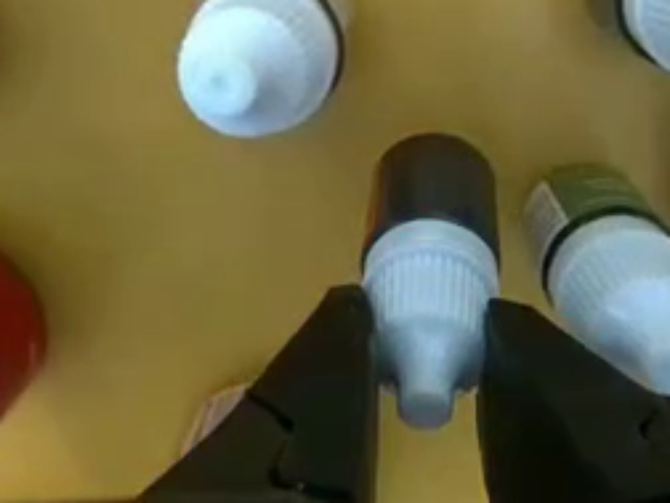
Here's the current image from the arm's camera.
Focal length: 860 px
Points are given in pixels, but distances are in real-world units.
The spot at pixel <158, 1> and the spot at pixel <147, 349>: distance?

about 6.1 cm

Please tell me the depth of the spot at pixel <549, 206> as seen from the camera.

about 12.3 cm

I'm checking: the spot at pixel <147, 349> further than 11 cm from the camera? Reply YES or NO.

YES

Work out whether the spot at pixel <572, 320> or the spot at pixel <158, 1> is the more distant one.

the spot at pixel <158, 1>

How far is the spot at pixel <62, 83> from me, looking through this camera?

about 13.7 cm

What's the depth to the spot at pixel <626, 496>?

about 6.3 cm

